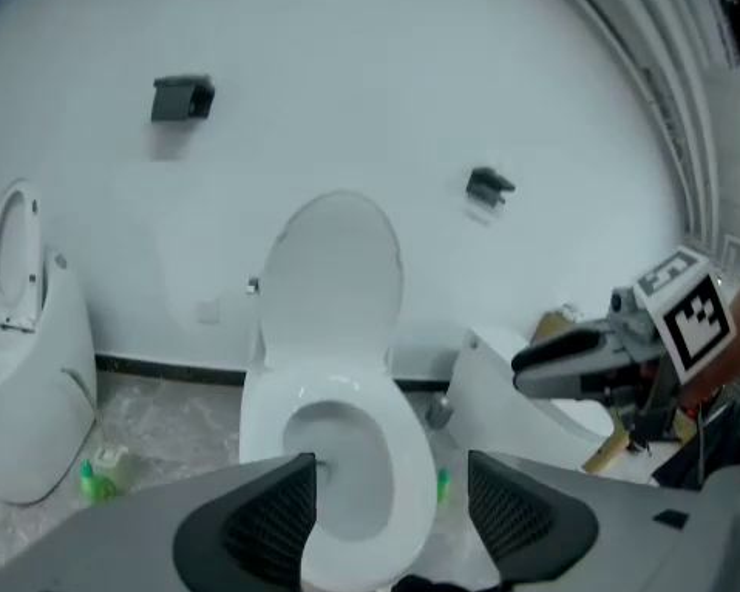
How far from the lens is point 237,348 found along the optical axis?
34.42 inches

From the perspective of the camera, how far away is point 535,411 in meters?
0.587

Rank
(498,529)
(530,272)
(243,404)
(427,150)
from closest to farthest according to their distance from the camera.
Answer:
(498,529)
(243,404)
(427,150)
(530,272)

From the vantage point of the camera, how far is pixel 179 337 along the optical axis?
2.619ft

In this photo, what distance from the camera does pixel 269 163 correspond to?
70.5 cm

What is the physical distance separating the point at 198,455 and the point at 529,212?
1.668m

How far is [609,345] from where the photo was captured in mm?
138

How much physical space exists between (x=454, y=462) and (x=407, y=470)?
0.627m

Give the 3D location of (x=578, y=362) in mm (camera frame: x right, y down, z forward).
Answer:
(171, 48, 144)

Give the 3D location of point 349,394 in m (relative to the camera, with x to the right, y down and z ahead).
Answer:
(-0.049, 0.226, 0.505)

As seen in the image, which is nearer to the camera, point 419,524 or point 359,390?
point 419,524

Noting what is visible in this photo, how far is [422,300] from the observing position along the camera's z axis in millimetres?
1010

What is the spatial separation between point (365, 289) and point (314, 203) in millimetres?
238

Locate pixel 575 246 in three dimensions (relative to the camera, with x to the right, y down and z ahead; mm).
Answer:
(1209, -349, 1117)

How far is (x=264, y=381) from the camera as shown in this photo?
440 mm

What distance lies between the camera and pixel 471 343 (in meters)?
0.904

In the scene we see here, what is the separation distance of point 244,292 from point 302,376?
1.611ft

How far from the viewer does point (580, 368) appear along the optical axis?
0.137 meters

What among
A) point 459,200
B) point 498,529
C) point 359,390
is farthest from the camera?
point 459,200

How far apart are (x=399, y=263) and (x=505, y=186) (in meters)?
0.633

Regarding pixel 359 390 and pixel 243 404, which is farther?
pixel 359 390

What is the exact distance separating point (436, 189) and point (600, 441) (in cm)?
101.3

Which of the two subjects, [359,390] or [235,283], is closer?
[359,390]
